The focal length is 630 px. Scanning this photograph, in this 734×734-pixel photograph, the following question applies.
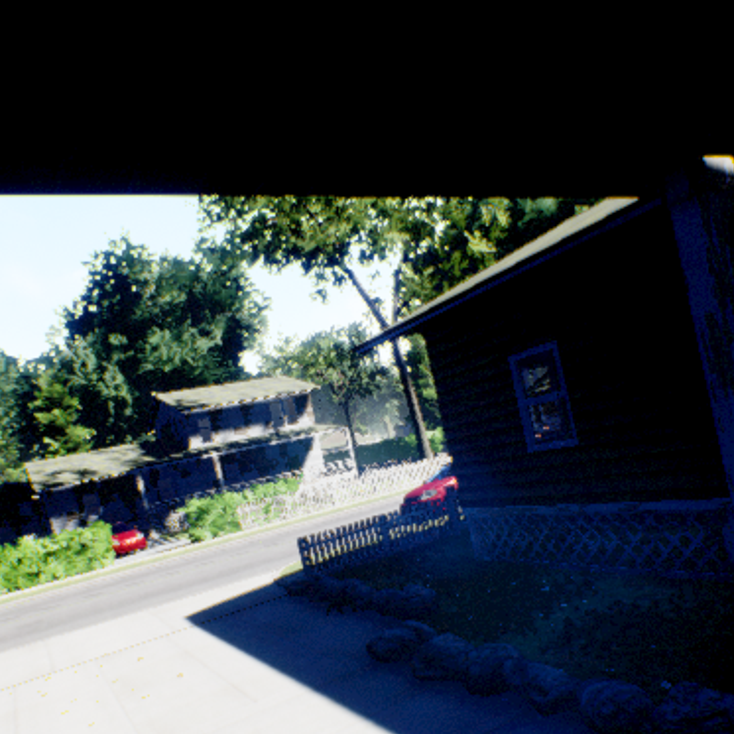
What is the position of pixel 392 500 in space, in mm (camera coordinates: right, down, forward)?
(1133, 6193, 27974)

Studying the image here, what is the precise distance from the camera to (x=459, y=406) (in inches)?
456

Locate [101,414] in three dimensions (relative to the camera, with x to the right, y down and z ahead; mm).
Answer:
(-25892, 4905, 60582)

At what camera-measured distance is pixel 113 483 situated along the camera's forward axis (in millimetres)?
41897

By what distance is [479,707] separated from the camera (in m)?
5.52

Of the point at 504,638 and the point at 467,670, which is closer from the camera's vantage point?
the point at 467,670

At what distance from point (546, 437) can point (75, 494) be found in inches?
1442

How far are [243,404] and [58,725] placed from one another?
134 ft

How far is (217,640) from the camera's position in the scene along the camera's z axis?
389 inches

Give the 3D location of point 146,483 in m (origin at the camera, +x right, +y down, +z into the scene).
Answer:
(-15.47, 8.30, 42.96)

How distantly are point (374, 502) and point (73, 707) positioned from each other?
66.9 feet

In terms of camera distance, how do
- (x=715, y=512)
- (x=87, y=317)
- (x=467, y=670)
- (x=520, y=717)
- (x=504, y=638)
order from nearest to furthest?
(x=520, y=717) < (x=467, y=670) < (x=504, y=638) < (x=715, y=512) < (x=87, y=317)

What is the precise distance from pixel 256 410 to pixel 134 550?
2050cm

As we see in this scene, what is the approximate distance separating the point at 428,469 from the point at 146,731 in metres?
27.7

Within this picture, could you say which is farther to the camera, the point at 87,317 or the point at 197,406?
the point at 87,317

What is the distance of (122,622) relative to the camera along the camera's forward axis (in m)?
12.7

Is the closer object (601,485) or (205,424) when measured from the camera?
(601,485)

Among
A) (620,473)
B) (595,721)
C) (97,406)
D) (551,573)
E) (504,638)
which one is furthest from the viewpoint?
(97,406)

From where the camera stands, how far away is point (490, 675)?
562cm

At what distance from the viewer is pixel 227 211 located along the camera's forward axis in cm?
3700

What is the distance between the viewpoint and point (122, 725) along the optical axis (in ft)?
22.6

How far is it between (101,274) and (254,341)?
672 inches

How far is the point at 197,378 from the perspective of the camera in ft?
199
